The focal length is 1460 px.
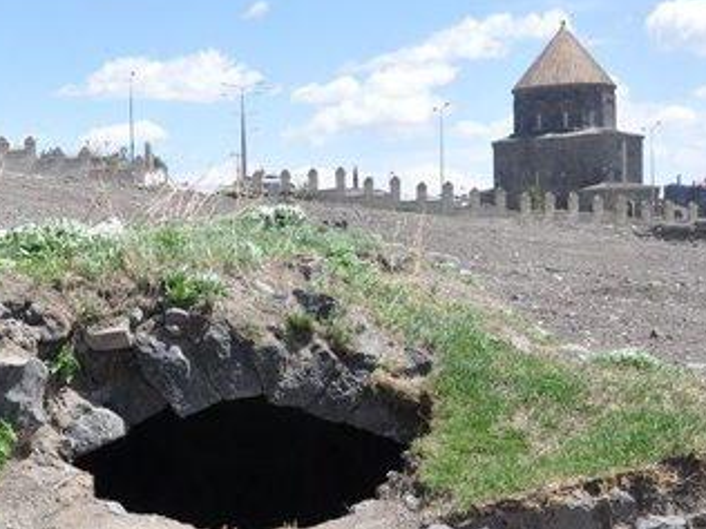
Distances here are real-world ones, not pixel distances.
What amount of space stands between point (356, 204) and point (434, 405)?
3409 cm

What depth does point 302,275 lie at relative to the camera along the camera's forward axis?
9.21 meters

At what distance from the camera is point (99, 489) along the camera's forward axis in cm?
999

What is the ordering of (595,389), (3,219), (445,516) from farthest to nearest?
(3,219), (595,389), (445,516)

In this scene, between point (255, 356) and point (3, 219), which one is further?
point (3, 219)

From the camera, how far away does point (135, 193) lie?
90.5 ft

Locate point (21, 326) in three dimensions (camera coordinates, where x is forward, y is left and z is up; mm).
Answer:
(8083, 1861, -348)

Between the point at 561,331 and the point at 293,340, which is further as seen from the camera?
the point at 561,331

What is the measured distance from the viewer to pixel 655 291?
23159 mm

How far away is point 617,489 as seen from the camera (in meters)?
7.86

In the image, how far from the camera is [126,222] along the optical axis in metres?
10.6

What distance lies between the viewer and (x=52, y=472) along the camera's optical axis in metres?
7.50

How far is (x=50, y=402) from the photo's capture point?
7.96 m

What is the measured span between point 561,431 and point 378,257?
2.56 m

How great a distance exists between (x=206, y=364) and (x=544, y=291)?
46.5ft

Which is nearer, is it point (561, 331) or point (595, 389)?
point (595, 389)

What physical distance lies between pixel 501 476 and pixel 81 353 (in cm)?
244

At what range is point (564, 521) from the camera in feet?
25.2

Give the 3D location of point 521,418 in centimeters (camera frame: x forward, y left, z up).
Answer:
(855, -97, -89)

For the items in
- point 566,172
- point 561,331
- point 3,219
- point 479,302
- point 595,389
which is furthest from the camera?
point 566,172

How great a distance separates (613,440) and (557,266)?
61.4ft

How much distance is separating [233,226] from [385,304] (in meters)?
1.49

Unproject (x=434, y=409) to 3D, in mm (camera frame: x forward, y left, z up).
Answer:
(8578, -475, -849)
